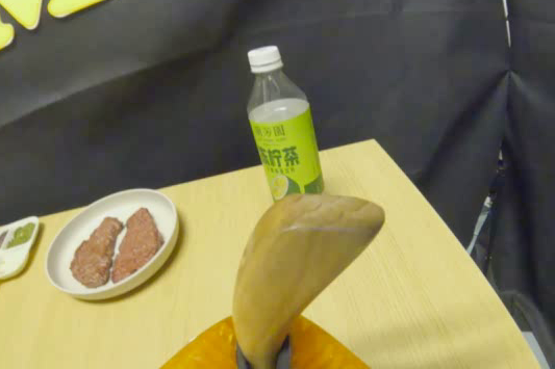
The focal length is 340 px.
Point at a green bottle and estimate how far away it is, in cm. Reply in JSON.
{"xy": [280, 106], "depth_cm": 31.1}
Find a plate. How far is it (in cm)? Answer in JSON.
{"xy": [118, 205], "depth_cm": 48.6}
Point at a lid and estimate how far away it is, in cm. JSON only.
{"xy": [267, 61], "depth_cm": 29.3}
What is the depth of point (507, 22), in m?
0.496
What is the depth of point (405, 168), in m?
0.703
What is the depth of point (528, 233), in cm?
67.3
